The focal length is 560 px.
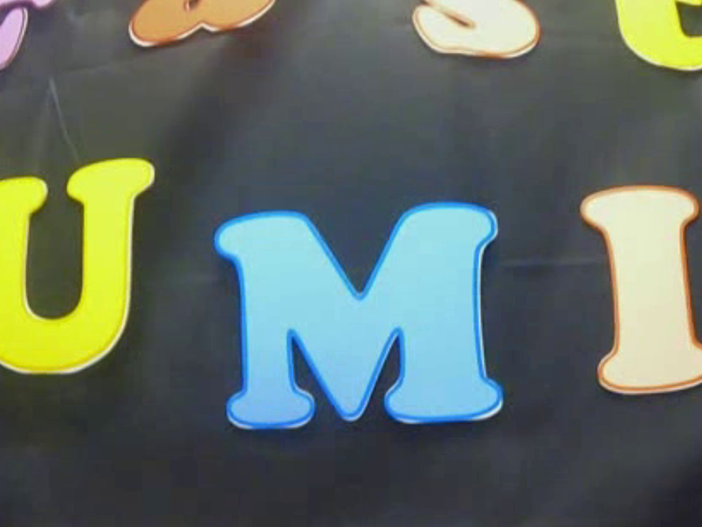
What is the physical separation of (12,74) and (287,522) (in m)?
0.911

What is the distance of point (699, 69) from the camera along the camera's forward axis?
0.675m

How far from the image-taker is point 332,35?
0.721 meters

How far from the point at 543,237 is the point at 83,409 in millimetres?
671

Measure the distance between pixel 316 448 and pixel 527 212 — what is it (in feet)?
1.420

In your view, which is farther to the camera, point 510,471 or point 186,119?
point 186,119

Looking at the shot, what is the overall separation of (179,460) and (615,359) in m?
0.594

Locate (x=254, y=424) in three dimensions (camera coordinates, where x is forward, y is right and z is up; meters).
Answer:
(0.661, -0.125, -0.228)

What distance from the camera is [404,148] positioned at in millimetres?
692

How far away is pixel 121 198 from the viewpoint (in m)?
0.706

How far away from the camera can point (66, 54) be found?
2.470ft

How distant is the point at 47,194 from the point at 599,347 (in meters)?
0.805

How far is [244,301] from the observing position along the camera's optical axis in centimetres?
68.1

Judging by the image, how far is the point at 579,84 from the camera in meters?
0.687

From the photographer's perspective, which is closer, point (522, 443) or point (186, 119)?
point (522, 443)

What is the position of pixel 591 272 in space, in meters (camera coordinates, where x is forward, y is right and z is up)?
(0.650, 0.303, -0.005)

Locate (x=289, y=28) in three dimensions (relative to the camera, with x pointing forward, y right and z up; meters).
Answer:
(0.727, -0.093, 0.389)

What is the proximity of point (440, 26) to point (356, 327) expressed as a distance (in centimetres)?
49.5

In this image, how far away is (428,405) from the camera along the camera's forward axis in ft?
2.123

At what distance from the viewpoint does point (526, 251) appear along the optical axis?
26.07 inches
